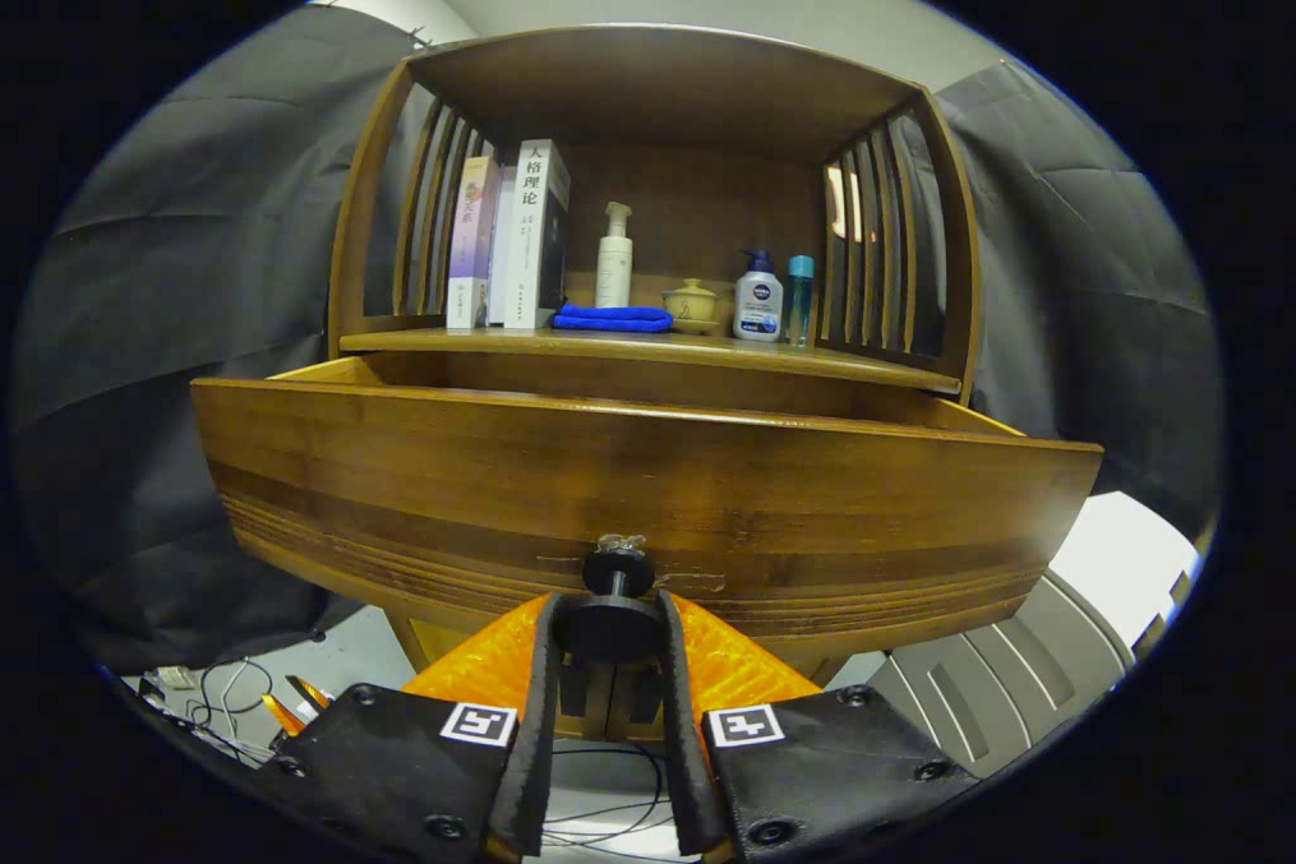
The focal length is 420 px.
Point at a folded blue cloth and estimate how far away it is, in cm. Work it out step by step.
Pixel: (610, 319)
Edges: (555, 316), (672, 321)
Size in the image = √((672 − 555)² + (321 − 316)²) = 117 px
Real size ≈ 13.4 cm
Distance = focal length × real size / size in the image = 420 × 13.4 / 117 = 48.1 cm
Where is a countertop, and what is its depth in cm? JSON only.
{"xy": [879, 364], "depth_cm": 30.0}
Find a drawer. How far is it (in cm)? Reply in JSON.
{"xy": [636, 483], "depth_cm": 14.6}
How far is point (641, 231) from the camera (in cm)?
56.7
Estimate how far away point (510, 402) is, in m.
0.141
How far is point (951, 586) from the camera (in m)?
0.160
